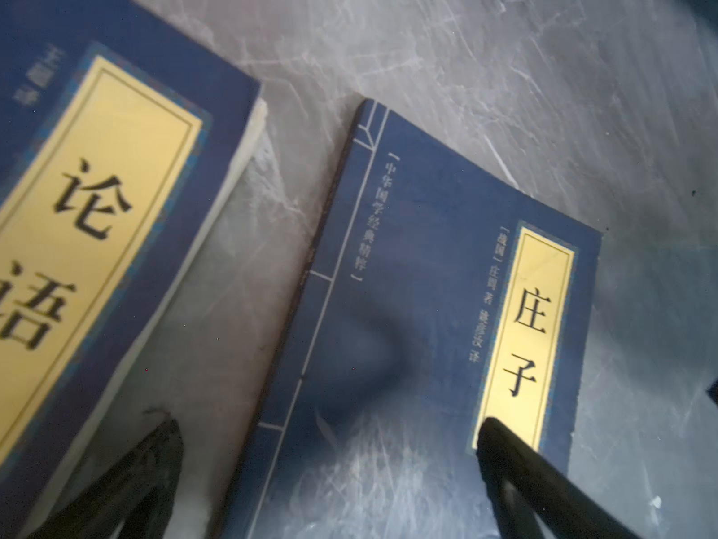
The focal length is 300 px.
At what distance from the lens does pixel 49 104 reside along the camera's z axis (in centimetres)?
7.2

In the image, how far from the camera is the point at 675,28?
0.242 m

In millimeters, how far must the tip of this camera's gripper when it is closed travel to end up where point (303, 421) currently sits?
14

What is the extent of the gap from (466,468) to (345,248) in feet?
0.324

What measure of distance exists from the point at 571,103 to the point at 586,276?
99 millimetres

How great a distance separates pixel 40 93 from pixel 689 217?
14.66 inches

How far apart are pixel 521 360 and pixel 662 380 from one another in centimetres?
16.2

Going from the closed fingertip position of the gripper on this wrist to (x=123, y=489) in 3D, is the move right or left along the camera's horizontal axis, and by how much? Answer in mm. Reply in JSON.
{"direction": "left", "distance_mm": 43}

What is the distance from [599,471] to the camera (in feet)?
0.640

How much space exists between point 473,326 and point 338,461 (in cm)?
7.5

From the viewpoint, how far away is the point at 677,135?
9.46 inches

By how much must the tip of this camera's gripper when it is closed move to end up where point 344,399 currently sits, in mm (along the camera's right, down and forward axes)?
(3, -5, 15)

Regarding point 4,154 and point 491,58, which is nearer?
point 4,154

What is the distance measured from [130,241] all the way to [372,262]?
79mm

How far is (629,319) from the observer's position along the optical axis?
8.29 inches

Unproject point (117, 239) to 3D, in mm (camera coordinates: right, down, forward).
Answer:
(-67, -8, 78)

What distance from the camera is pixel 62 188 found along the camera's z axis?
0.073 metres

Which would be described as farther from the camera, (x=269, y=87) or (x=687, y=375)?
(x=687, y=375)

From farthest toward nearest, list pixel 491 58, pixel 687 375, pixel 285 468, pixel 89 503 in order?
pixel 687 375, pixel 491 58, pixel 285 468, pixel 89 503

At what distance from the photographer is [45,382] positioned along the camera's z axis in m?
0.070

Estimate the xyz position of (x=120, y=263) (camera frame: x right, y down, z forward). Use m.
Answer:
(-0.066, -0.002, 0.078)

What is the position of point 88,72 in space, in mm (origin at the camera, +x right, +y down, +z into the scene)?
(-74, -50, 75)

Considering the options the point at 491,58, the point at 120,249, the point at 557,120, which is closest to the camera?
the point at 120,249

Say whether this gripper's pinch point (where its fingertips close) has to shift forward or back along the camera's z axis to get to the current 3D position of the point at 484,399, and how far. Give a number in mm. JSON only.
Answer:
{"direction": "forward", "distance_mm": 40}

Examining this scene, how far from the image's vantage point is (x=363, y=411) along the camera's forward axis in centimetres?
11.4

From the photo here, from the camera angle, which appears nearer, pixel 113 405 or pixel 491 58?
pixel 113 405

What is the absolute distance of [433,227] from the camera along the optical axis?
0.425ft
